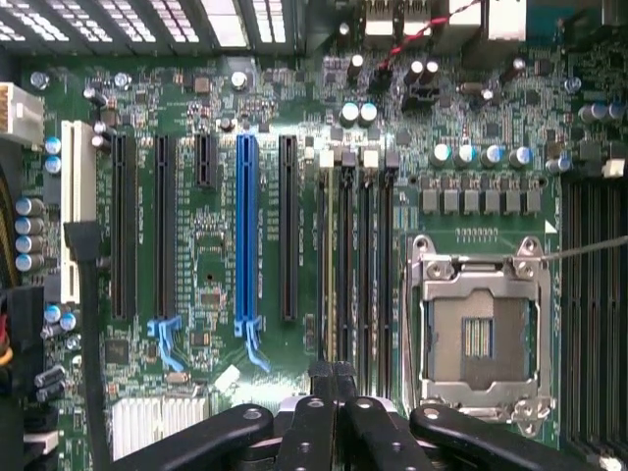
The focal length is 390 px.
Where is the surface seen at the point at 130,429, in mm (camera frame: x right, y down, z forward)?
(-88, 91, 185)

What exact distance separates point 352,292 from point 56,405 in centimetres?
16.1

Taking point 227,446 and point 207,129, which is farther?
point 207,129

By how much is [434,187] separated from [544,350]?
100mm

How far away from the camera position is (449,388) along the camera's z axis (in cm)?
19.1

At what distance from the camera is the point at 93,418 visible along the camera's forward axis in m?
0.190

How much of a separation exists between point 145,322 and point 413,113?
0.566ft

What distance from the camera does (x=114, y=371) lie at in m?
0.194

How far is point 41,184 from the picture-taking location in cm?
19.4

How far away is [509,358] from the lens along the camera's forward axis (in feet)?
0.636

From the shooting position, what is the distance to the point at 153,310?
19.4cm

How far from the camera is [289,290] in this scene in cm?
19.1

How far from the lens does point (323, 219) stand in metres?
0.193

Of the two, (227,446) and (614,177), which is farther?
(614,177)

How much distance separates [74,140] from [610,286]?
0.275 meters

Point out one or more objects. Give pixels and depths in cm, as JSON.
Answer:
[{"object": "ram", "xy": [331, 266], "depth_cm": 19.3}, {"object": "empty processor socket", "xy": [478, 335], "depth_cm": 19.4}]

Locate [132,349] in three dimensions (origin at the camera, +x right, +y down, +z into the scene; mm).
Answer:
(-91, 55, 195)
